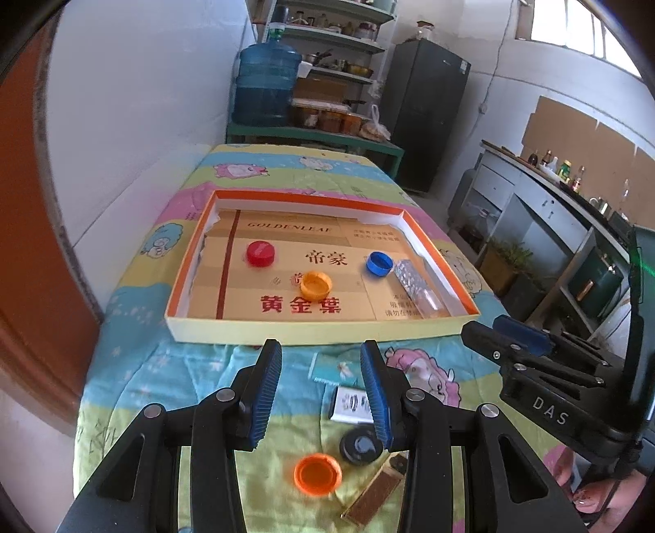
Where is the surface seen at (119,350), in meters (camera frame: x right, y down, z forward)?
(-0.173, 0.059, 0.158)

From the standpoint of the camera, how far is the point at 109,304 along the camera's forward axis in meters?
0.185

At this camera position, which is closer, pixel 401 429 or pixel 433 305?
pixel 401 429

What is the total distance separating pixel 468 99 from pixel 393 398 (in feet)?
8.753

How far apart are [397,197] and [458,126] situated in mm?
2130

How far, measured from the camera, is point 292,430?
6.08 inches

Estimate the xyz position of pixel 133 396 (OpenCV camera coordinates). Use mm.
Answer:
(-143, 87, 136)

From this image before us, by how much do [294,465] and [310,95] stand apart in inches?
50.05

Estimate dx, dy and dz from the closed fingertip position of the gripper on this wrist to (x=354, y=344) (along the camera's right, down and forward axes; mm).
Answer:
(29, 22, 89)

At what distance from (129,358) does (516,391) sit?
26.4cm

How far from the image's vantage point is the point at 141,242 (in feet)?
0.870

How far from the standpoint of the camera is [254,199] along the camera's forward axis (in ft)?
1.121

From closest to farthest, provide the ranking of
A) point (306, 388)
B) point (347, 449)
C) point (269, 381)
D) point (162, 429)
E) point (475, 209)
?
1. point (162, 429)
2. point (269, 381)
3. point (347, 449)
4. point (306, 388)
5. point (475, 209)

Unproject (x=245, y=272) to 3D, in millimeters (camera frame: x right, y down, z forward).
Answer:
(-79, -8, 251)

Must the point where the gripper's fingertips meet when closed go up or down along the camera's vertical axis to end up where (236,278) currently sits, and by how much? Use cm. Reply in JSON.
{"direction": "up", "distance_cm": 3.7}

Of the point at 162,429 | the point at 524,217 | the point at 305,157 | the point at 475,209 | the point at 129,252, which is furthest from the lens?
the point at 475,209

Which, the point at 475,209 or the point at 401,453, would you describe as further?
the point at 475,209

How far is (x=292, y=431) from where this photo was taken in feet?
0.505

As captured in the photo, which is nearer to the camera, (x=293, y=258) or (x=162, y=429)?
(x=162, y=429)

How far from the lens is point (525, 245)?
47.43 inches

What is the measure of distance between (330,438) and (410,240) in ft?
1.012

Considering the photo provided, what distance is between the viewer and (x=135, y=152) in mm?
209

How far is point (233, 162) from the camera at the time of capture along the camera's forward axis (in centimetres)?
51.8

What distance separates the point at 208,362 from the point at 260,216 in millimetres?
226

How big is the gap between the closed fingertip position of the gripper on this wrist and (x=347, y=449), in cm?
8.1

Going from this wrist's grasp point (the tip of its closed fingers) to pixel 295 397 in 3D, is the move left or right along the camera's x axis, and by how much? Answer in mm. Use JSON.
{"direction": "left", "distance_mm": 20}

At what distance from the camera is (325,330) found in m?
0.195
